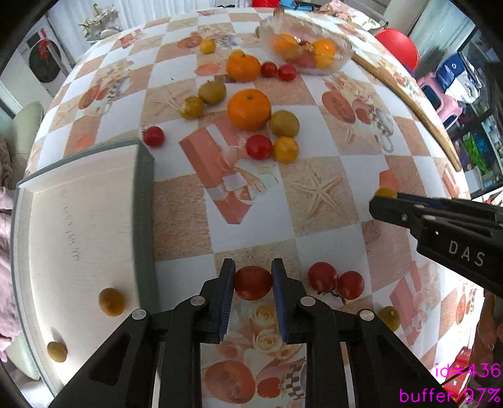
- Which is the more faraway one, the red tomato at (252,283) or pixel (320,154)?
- pixel (320,154)
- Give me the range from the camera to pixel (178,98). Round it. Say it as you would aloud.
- seventeen centimetres
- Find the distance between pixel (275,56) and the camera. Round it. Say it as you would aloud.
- eighteen centimetres
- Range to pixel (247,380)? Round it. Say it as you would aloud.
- twelve centimetres
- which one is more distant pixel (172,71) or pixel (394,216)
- pixel (172,71)
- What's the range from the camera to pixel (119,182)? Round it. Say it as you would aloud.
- fourteen centimetres
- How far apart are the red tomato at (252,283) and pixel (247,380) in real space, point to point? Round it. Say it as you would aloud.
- ten centimetres
